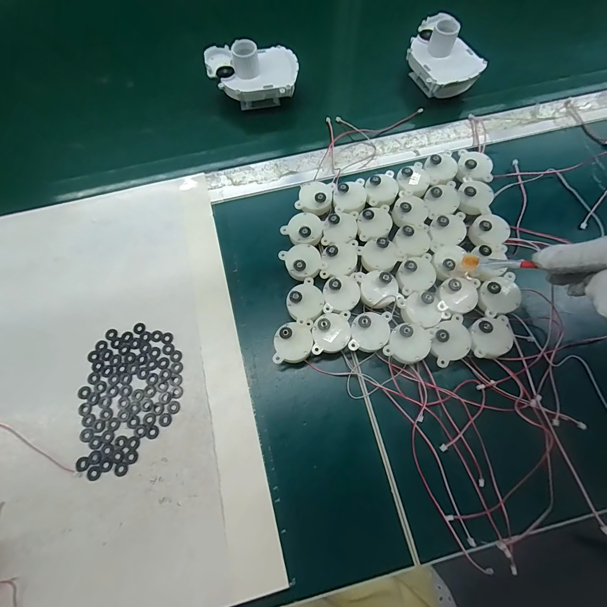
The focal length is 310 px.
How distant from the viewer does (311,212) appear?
30.3 centimetres

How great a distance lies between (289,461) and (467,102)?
0.434 metres

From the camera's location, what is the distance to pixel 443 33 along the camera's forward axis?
34.6 centimetres

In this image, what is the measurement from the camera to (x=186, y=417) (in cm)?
26.5

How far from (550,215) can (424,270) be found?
0.163 m

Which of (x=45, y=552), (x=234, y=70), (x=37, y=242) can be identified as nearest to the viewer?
(x=45, y=552)

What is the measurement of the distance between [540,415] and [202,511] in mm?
278

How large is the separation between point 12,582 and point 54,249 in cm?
27.2

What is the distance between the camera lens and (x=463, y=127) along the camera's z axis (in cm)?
36.1

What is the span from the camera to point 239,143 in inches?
39.50

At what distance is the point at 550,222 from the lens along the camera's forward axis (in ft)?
1.038

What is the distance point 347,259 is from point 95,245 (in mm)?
254

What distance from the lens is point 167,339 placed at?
28.5 centimetres

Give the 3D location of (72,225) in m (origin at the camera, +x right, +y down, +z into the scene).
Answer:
(-0.239, -0.081, 0.323)

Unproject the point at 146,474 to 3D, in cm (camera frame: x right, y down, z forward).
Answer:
(-12.5, 13.6, 25.0)

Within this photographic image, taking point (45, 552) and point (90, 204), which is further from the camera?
point (90, 204)

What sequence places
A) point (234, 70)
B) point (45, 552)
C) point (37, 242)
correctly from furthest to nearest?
point (234, 70) > point (37, 242) > point (45, 552)

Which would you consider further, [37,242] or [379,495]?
[37,242]

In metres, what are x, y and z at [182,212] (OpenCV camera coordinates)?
(-0.128, -0.096, 0.331)

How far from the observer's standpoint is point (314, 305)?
26.9 centimetres

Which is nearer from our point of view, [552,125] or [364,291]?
[364,291]

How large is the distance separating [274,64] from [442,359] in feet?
1.212

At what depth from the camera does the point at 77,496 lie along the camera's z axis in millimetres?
245
